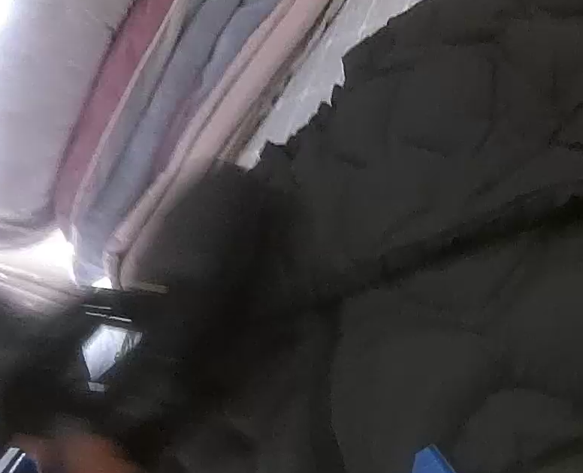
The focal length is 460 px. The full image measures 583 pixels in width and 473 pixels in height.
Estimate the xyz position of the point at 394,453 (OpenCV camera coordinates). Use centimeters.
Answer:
(5.0, 9.5, 19.0)

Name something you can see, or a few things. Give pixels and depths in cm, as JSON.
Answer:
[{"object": "jacket", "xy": [563, 273], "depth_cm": 16.0}]

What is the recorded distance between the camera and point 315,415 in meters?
0.250

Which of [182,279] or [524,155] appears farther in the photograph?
[182,279]

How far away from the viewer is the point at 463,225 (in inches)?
8.57

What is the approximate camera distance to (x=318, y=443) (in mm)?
238

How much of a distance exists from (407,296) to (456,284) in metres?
0.032

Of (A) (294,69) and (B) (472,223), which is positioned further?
(A) (294,69)

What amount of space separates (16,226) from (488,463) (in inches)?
26.76

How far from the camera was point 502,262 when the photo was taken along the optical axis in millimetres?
190

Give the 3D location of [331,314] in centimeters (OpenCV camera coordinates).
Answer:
(2.5, 4.8, 28.5)

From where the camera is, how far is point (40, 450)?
19.4 cm

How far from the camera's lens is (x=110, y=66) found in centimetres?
59.2

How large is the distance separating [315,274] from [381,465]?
0.450 ft

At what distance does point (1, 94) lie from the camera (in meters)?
0.536

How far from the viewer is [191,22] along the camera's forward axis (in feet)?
1.833

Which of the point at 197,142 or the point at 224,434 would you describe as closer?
the point at 224,434

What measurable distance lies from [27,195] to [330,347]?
1.770ft
